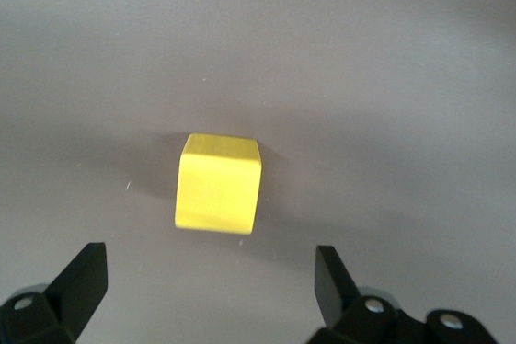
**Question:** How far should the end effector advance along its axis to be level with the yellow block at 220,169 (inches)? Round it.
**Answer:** ~2 in

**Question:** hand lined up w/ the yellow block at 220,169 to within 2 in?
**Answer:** Yes

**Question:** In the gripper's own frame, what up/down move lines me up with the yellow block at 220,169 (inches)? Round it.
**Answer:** Up 1 in

